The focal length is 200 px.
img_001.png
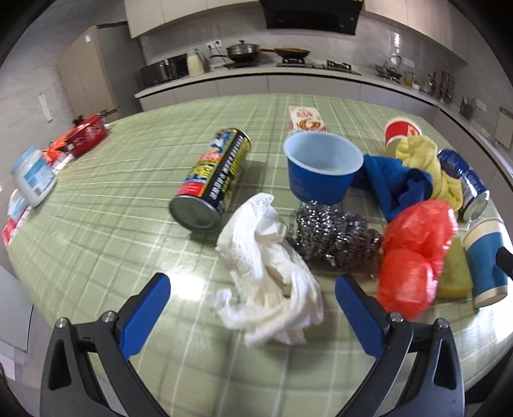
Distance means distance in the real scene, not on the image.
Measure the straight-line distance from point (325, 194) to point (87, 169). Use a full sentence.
The real-world distance between point (325, 194) and point (87, 169) is approximately 48.4 cm.
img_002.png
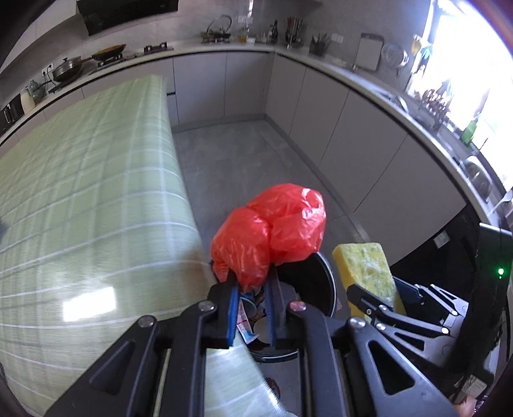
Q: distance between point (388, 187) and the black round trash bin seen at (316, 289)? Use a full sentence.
The segment joining point (388, 187) and the black round trash bin seen at (316, 289) has a length of 82.7 cm.
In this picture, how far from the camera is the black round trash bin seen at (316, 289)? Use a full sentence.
The camera sees the black round trash bin seen at (316, 289) at a depth of 37.0 cm.
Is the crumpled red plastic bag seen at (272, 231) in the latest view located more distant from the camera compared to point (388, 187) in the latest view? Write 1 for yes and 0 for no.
0
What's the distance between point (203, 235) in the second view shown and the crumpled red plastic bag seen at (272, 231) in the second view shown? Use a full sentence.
From point (203, 235) in the second view shown to the crumpled red plastic bag seen at (272, 231) in the second view shown it is 100.5 cm.
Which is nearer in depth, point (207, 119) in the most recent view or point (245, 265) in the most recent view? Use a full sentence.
Of point (207, 119) in the most recent view and point (245, 265) in the most recent view, the shallower in depth is point (245, 265) in the most recent view.
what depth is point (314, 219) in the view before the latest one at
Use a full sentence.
Point (314, 219) in the view before the latest one has a depth from the camera of 12.7 cm.
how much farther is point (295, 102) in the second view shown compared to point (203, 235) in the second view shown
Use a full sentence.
The depth of point (295, 102) in the second view shown exceeds that of point (203, 235) in the second view shown by 23.4 cm.
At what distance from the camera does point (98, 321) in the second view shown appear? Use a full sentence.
The camera sees point (98, 321) in the second view shown at a depth of 8.8 cm.
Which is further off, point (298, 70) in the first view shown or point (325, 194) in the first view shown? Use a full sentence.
When point (298, 70) in the first view shown and point (325, 194) in the first view shown are compared by camera distance, the farther is point (298, 70) in the first view shown.
